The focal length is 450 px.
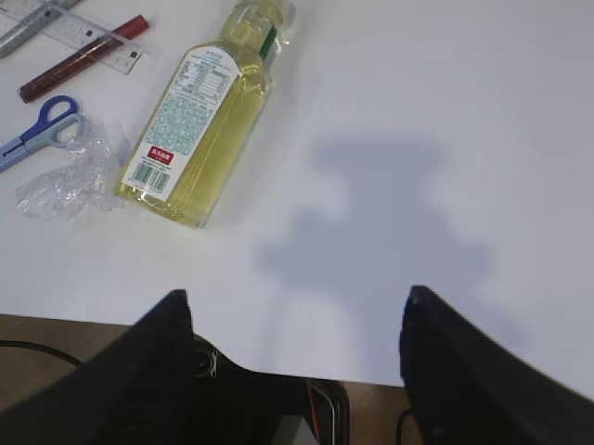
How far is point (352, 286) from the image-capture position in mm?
347

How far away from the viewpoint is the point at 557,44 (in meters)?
0.372

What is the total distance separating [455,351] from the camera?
86 mm

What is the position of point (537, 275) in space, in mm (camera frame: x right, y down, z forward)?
(172, 51, 332)

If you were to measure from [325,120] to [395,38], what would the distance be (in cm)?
9.4

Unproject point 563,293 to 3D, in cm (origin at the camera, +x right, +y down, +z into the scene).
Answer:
(18.8, 6.3, 32.7)

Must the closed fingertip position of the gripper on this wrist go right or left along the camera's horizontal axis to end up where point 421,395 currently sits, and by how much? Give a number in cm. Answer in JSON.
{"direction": "right", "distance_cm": 2.9}

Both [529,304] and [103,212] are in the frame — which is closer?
[529,304]

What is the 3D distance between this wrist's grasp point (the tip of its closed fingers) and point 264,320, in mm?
238

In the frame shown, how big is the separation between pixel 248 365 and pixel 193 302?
0.212ft

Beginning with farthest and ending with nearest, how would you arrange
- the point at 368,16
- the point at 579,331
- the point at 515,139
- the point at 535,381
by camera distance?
the point at 368,16 > the point at 515,139 > the point at 579,331 > the point at 535,381

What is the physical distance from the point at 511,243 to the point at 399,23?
20.6 centimetres

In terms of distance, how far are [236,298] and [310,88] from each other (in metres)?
0.186

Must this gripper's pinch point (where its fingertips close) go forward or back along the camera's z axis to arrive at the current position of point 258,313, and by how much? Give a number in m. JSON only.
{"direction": "forward", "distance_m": 0.230}

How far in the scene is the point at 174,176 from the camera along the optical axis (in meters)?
0.317

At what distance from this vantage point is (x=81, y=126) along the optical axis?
397mm

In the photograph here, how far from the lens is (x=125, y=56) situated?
1.358 feet

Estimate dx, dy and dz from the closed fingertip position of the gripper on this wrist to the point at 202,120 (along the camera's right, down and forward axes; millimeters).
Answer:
(-68, -85, 203)

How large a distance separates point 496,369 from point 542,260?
0.957 ft

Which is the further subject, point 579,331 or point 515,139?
point 515,139

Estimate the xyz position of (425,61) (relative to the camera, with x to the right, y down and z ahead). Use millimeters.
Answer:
(105, -120, 383)

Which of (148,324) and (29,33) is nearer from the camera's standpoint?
(148,324)

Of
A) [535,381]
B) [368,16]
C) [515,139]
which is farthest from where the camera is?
[368,16]

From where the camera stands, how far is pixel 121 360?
82mm

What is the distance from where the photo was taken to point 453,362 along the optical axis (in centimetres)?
8.7

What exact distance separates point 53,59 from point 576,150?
45.7cm

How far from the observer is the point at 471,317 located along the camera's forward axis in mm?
332
